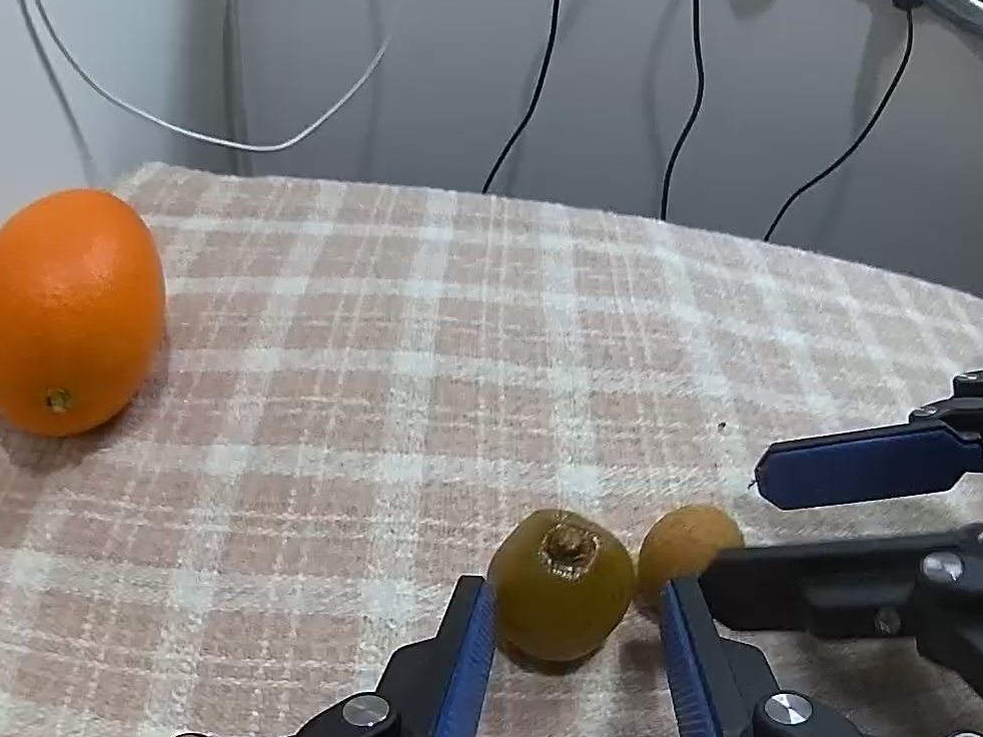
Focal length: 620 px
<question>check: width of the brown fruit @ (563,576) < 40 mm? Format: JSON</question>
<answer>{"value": true}</answer>
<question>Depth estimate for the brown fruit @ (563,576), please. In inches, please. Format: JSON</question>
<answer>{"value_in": 4.7}</answer>
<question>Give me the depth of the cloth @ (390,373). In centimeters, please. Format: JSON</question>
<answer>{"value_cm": 17.8}</answer>
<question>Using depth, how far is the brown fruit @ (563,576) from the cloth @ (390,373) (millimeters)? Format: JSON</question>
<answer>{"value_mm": 92}</answer>
